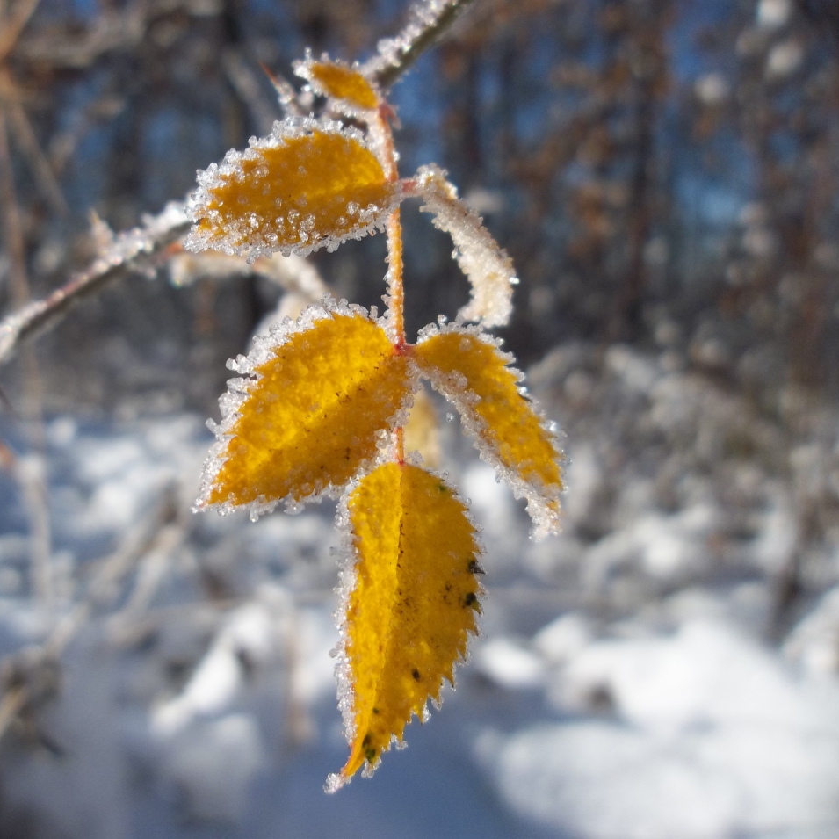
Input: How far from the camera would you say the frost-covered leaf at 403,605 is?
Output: approximately 8cm
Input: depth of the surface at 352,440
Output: approximately 9cm
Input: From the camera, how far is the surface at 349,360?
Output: approximately 9cm
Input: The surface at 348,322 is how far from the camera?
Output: approximately 9cm
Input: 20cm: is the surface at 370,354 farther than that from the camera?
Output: no
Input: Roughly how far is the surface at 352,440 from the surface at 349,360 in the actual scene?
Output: approximately 1cm
